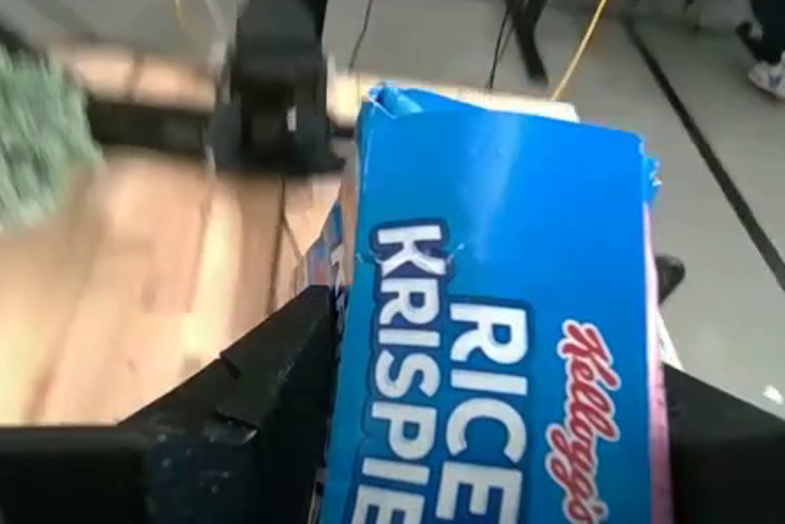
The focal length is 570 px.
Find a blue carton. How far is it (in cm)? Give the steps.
Position in the image: (478, 252)
Edges: (341, 313), (650, 298)
Size in pixels = sqrt((650 - 341)^2 + (313 - 298)^2) = 309 px
Real size ≈ 3.7 cm
Depth = focal length * real size / size in pixels = 570 * 3.7 / 309 = 6.8 cm
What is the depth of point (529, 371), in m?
0.064
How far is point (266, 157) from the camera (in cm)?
59.4
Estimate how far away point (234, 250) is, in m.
0.537
